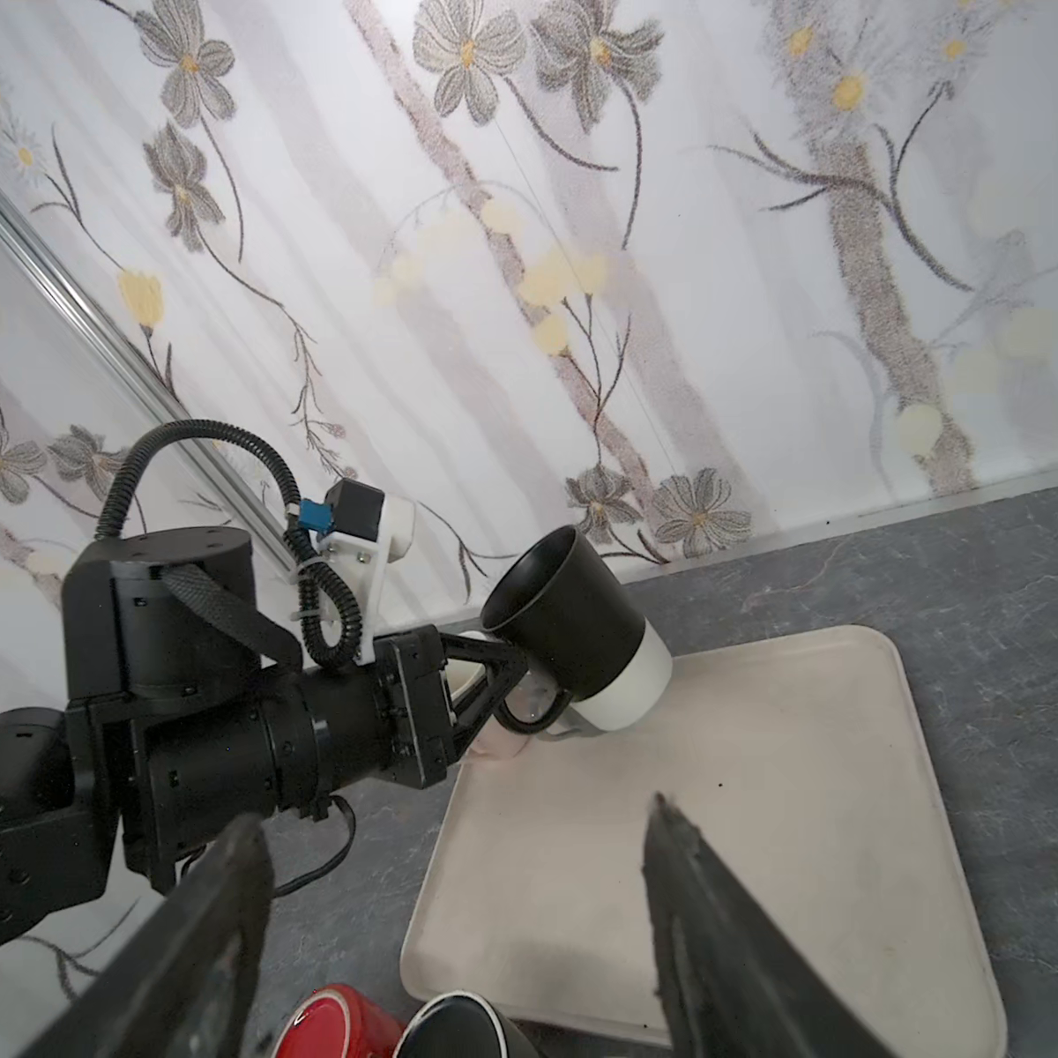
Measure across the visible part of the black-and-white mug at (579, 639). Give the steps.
Physical span ≈ 6.8 cm
Edges: (548, 674), (625, 589)
Span in pixels = √((625 - 548)² + (674 - 589)²) = 115 px
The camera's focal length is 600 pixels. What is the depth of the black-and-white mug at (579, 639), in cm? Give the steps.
Depth = focal length × physical span / span in pixels = 600 × 6.8 / 115 = 35.5 cm
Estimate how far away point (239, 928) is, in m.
0.09
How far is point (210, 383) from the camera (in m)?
0.85
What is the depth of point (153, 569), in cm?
23.3
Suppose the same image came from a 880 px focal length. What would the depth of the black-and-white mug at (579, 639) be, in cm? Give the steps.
Depth = focal length × physical span / span in pixels = 880 × 6.8 / 115 = 52.0 cm
